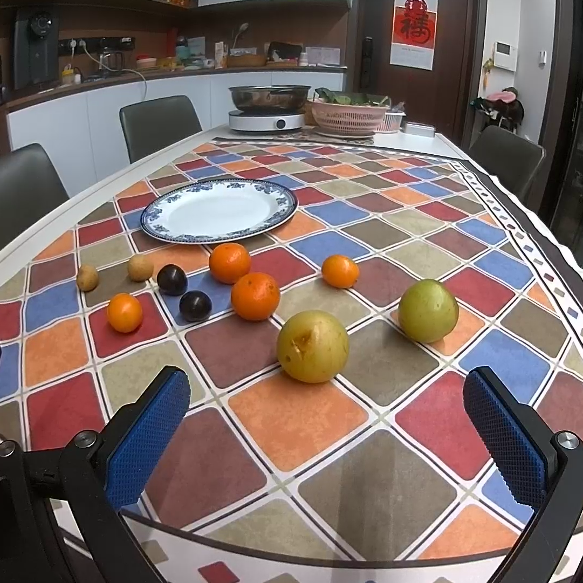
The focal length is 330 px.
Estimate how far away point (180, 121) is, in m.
1.043
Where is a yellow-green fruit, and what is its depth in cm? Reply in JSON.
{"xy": [311, 340], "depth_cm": 19.4}
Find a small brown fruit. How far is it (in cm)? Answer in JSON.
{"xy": [86, 276], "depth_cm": 26.7}
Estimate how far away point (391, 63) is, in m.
2.110
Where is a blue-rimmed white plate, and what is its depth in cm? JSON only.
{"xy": [215, 211], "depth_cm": 43.5}
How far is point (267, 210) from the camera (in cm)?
44.3
